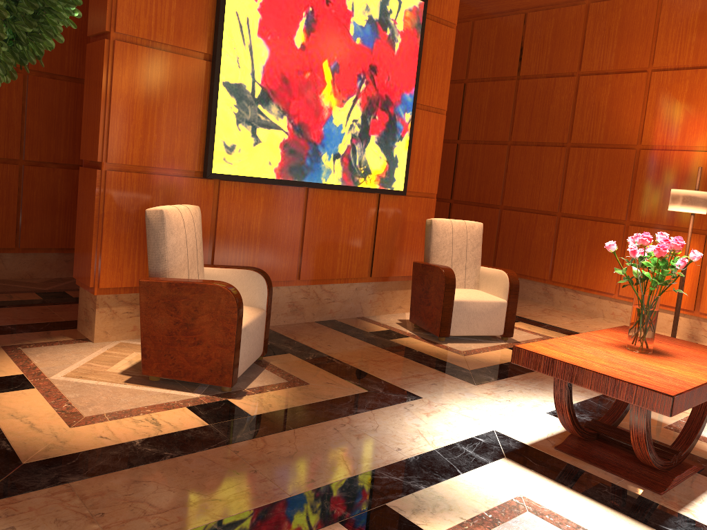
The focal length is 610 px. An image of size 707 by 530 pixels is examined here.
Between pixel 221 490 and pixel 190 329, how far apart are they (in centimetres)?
114

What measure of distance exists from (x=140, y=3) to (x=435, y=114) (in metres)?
2.86

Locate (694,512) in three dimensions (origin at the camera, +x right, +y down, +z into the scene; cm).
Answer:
(142, 113, 255)

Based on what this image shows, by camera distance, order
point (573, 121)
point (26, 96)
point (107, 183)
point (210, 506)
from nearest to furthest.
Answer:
point (210, 506), point (107, 183), point (26, 96), point (573, 121)

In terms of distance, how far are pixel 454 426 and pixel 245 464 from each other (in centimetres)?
117

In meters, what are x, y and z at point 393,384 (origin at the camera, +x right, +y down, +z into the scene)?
(0.24, 0.89, 3.77)

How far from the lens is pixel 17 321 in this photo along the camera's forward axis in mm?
4265

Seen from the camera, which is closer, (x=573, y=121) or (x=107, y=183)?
(x=107, y=183)

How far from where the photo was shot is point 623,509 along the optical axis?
2511 millimetres

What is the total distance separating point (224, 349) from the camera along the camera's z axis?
3.28 metres

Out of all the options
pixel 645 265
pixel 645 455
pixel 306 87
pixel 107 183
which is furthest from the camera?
pixel 306 87

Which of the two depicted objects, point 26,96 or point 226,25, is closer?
point 226,25

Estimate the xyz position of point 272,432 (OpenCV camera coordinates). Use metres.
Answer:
(-0.38, 0.91, 2.90)

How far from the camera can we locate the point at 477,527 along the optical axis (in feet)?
7.42

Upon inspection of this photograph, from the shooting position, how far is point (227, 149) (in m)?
4.29

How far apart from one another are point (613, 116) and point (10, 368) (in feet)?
19.9

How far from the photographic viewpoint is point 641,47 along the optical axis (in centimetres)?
640

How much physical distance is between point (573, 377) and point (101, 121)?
3076 mm

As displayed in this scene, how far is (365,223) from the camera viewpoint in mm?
5352

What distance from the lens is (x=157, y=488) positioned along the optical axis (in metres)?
2.30

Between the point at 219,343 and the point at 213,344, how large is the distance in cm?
3

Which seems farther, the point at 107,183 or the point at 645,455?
the point at 107,183

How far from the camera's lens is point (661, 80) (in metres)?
6.25
